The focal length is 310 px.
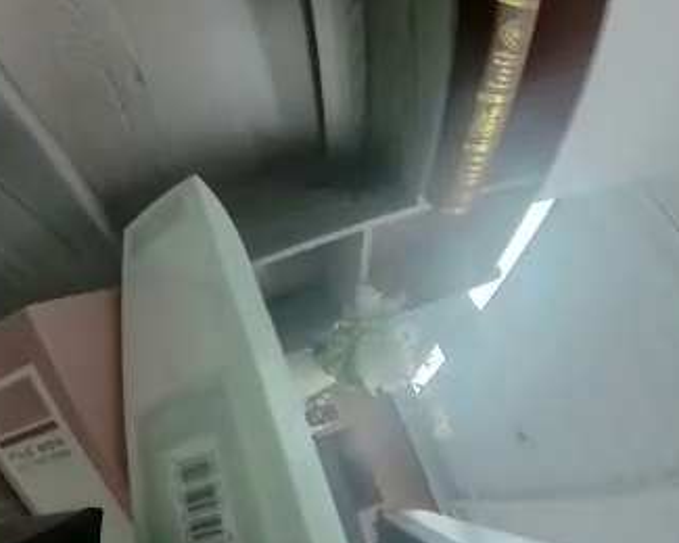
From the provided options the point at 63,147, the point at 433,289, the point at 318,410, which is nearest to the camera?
the point at 63,147

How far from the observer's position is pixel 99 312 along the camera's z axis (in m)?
0.112

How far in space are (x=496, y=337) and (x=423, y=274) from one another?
112.72 inches

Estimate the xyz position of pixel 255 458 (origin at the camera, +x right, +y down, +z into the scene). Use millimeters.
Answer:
(-21, 51, 74)

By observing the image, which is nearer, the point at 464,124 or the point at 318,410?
the point at 464,124

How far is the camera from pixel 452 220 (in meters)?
0.647

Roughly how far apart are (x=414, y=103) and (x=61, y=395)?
35.1cm

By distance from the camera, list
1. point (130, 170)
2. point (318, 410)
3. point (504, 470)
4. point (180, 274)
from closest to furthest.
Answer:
point (180, 274), point (130, 170), point (318, 410), point (504, 470)

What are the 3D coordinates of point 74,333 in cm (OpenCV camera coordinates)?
(-9.7, 1.8, 8.9)

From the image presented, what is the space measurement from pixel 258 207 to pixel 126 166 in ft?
0.516

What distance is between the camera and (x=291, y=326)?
513 mm

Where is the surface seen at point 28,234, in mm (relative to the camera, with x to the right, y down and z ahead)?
(-267, -54, 201)

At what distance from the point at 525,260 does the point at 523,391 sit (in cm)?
124.7

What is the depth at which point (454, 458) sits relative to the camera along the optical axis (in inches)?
170.16

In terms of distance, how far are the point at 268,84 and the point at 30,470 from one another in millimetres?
385

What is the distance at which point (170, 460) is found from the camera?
0.076 metres

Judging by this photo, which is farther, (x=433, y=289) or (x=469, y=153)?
(x=433, y=289)

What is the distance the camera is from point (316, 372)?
0.411m

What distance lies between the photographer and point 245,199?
1.249 ft

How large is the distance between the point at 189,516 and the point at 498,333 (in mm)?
3407

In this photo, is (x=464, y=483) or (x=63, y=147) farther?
(x=464, y=483)

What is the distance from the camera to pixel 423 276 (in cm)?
63.3

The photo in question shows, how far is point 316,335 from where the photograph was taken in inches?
17.50
